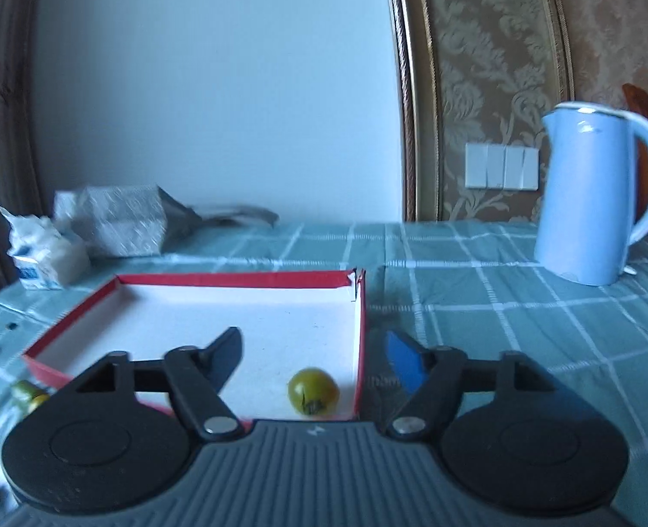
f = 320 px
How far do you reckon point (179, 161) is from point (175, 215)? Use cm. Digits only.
30
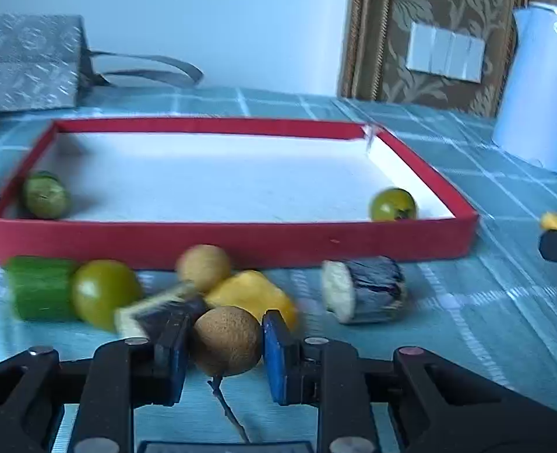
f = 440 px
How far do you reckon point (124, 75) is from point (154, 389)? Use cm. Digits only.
58
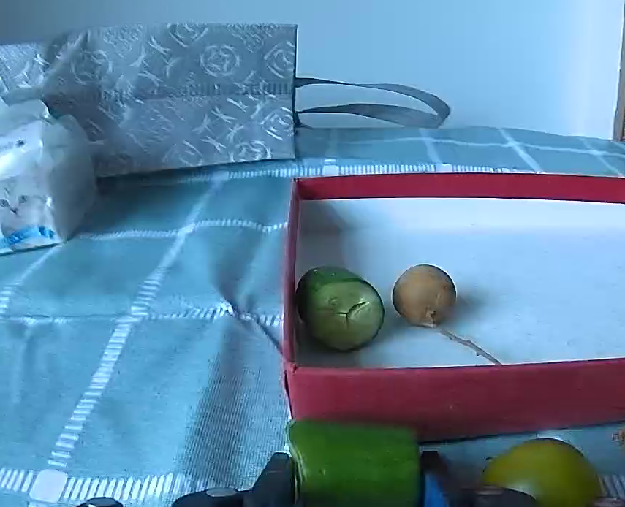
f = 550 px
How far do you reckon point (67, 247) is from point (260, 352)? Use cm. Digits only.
19
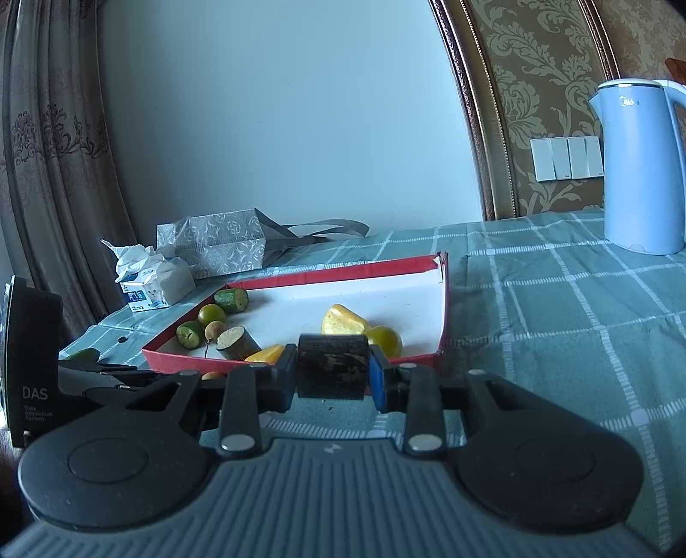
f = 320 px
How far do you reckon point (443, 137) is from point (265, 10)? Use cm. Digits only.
63
